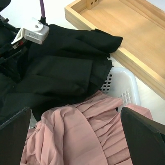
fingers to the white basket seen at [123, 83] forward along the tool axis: 18 cm
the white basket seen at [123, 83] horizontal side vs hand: Right
